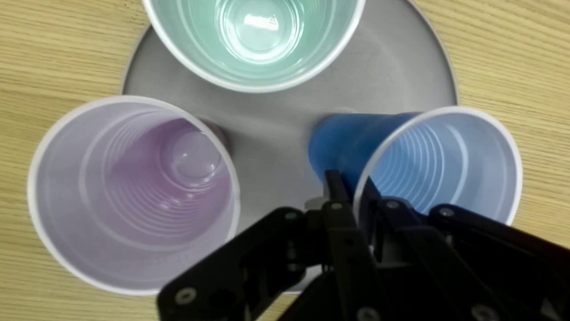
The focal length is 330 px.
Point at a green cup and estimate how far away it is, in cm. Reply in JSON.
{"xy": [256, 45], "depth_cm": 25.0}
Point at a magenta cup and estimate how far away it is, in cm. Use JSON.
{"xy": [133, 187], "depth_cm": 22.0}
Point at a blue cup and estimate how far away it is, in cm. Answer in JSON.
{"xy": [438, 156], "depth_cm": 19.9}
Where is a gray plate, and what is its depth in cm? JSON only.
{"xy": [388, 77], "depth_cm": 26.7}
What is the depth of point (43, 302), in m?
0.28
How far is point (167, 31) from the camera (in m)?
0.13
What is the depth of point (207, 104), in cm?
25.8
